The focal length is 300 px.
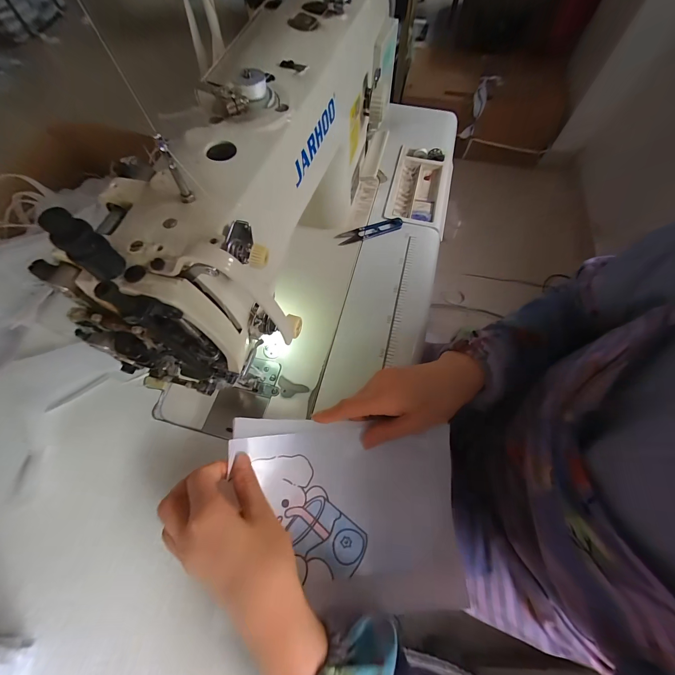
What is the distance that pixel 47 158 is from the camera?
80.5cm

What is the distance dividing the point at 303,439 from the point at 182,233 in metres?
0.231

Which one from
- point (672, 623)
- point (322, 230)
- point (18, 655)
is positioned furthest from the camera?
point (322, 230)

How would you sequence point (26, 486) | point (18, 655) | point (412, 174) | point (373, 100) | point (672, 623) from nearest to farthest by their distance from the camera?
point (672, 623) → point (18, 655) → point (26, 486) → point (373, 100) → point (412, 174)

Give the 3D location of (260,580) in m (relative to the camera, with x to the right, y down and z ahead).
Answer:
(-0.053, 0.167, 0.205)

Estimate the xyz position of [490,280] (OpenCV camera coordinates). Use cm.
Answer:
(68.4, -25.3, 133.2)

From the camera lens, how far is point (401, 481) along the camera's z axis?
0.316m

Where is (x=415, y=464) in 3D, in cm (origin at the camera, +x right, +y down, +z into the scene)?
(8.4, 13.7, 32.0)

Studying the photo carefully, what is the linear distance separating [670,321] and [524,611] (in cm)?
41.4

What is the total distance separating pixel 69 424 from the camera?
0.336 m

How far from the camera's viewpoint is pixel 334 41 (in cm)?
30.9

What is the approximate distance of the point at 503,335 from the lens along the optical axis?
33.8cm

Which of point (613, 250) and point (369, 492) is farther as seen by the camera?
point (613, 250)

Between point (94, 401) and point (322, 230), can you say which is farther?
point (322, 230)

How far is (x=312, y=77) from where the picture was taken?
10.27 inches

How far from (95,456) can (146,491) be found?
72 mm

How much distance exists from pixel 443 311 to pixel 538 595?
97.6 centimetres

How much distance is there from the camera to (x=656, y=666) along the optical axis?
19.0 centimetres

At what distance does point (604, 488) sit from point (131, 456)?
0.438m

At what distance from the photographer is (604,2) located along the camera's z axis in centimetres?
133.9

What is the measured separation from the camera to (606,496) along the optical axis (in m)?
0.211

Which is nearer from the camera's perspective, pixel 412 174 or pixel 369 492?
pixel 369 492
